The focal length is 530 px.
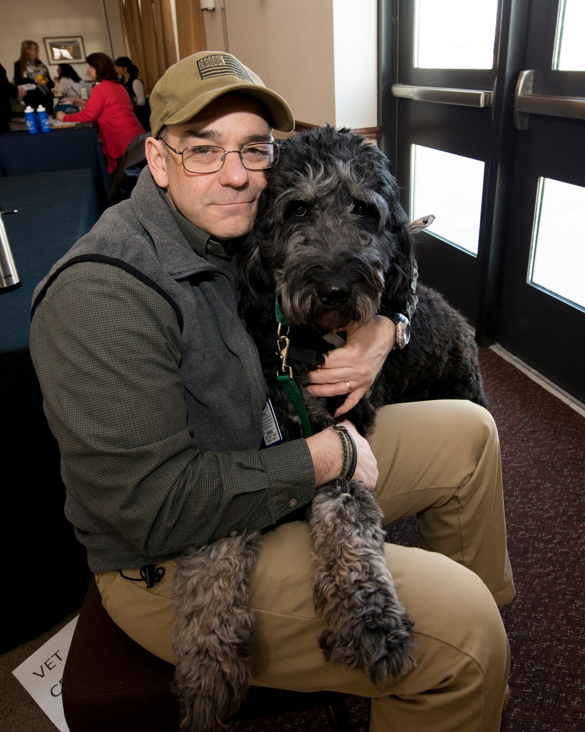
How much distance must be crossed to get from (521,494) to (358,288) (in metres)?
1.33

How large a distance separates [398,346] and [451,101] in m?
1.97

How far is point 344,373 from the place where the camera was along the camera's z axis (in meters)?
1.37

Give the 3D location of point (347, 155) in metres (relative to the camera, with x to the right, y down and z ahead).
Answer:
(0.13, -0.49, 1.24)

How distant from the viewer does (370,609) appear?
3.28 feet

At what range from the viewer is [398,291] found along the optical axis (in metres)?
1.42

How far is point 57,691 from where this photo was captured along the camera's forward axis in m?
1.52

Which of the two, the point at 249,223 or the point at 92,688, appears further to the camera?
the point at 249,223

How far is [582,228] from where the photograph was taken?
2434 mm

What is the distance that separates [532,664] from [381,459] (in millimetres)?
713

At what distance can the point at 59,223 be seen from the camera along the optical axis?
2566 millimetres

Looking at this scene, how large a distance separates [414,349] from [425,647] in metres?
0.87

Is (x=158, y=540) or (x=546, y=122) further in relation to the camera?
(x=546, y=122)

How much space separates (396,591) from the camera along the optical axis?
1.04 meters

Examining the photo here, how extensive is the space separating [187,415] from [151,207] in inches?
18.2

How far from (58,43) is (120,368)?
16.8m

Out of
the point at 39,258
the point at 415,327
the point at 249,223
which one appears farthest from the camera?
the point at 39,258

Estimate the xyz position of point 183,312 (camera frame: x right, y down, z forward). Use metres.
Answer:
(-0.22, -0.11, 1.07)

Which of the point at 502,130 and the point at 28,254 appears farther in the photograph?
the point at 502,130

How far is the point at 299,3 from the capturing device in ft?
11.8

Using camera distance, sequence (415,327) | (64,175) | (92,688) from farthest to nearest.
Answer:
(64,175)
(415,327)
(92,688)

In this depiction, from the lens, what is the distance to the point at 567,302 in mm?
2490

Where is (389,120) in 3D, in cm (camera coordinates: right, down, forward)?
(64, -163, 352)
